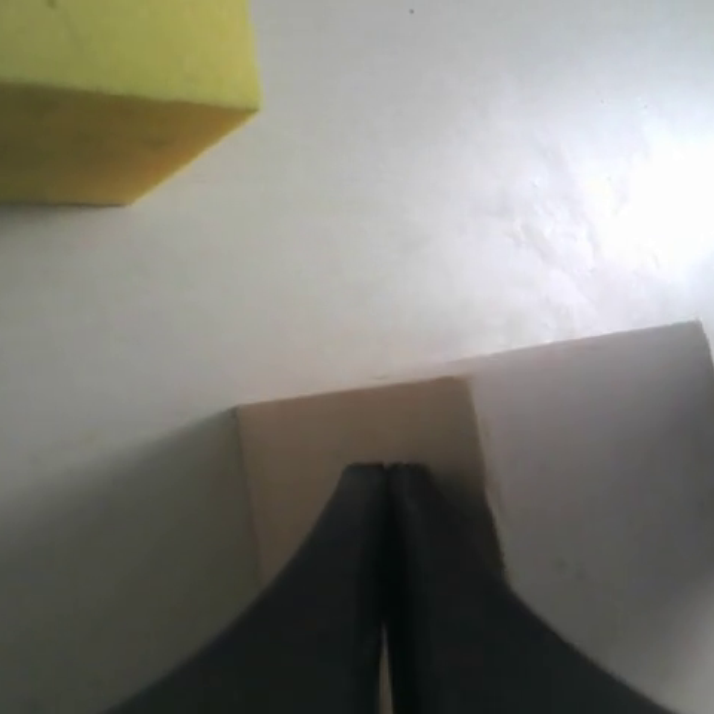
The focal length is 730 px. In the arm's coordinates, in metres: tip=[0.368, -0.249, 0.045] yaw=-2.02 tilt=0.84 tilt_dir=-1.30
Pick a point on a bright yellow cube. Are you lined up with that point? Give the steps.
Bright yellow cube: pixel (49, 100)
Going straight down, the gripper lands at: (395, 519)
Gap right in the image ≈ -0.054 m
Gap up in the image ≈ 0.059 m
Image right, in the arm's axes = (cos(yaw), sin(yaw)) = (cos(-2.02), sin(-2.02)) = (-0.434, -0.901)
Image up, in the arm's axes = (-sin(yaw), cos(yaw)) = (0.901, -0.434)
Move = gap right × image right + gap up × image up = -0.054 × (-0.434, -0.901) + 0.059 × (0.901, -0.434) = (0.077, 0.023) m
Goal = tip + move = (0.368, -0.249) + (0.077, 0.023) = (0.445, -0.226) m
Distance to move = √(0.077² + 0.023²) = 0.080 m
Lined up (within 0.02 m)? 0.080 ≥ 0.02, so no
